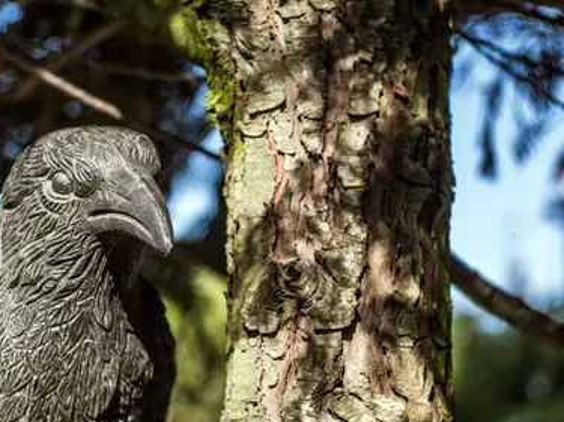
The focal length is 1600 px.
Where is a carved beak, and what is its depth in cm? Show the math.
Pixel: (136, 212)
Edge pixels: (101, 191), (172, 233)
Apparent size = sqrt((172 - 101)^2 + (233 - 191)^2) = 82 px
Actual size ≈ 6.4 cm
Depth = focal length * actual size / apparent size = 1600 * 6.4 / 82 = 124.9 cm
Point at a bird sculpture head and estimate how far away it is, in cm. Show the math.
Pixel: (95, 182)
Edge pixels: (18, 158), (166, 206)
Apparent size = sqrt((166 - 18)^2 + (206 - 158)^2) = 156 px
Actual size ≈ 12.3 cm
Depth = focal length * actual size / apparent size = 1600 * 12.3 / 156 = 126.2 cm
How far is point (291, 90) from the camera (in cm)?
133.8
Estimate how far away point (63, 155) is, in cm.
128.1
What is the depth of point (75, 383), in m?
1.28
